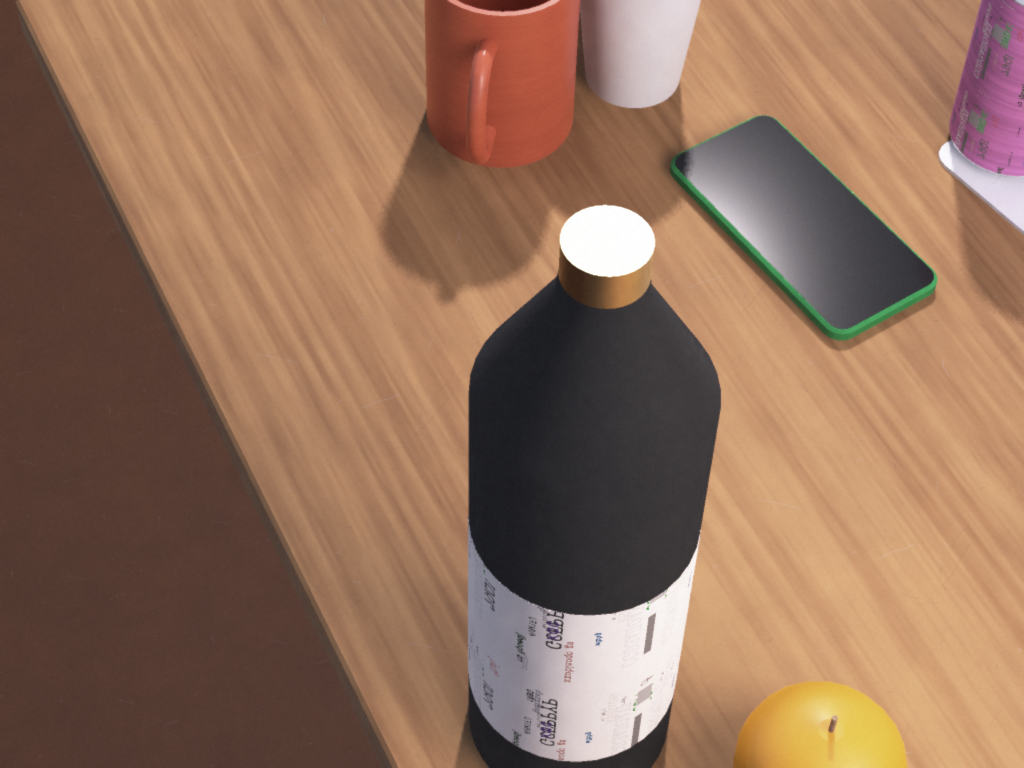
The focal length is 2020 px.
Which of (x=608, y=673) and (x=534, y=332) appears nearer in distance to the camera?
(x=534, y=332)

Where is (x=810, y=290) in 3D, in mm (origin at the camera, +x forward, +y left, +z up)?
(1027, -152, 48)

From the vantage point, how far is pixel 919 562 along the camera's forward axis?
93.8 cm

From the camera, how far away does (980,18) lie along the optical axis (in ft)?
3.392

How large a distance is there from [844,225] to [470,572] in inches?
14.55

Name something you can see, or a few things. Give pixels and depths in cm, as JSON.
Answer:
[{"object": "phone", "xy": [803, 227], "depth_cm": 105.3}]

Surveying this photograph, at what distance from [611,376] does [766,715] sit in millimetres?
228

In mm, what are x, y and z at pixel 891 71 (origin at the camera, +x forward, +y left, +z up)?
(1138, -214, 176)

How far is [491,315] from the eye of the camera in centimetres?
102.4

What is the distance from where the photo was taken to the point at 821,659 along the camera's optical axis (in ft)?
2.970

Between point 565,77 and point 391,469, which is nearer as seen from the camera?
point 391,469

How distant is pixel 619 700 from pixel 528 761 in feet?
0.213

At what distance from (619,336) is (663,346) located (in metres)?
0.020

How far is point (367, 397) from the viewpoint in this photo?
3.251 feet

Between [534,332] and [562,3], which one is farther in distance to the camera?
[562,3]

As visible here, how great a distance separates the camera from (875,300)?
102.4 cm

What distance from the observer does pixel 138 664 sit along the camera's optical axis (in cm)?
196.5

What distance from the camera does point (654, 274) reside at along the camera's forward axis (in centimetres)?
104.3
